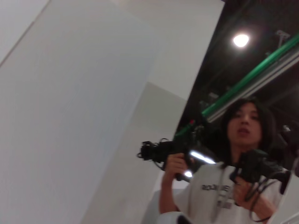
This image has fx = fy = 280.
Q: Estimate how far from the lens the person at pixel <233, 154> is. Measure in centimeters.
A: Somewhere near 114.6 cm.
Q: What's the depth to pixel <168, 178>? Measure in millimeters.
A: About 1015 mm from the camera.
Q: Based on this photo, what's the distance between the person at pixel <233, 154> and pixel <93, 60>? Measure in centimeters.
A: Straight line: 68.2 cm.
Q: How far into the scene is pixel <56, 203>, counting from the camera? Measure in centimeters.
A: The depth is 69.1 cm.
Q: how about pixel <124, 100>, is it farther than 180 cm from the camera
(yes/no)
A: no
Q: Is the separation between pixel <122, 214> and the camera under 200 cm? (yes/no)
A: yes
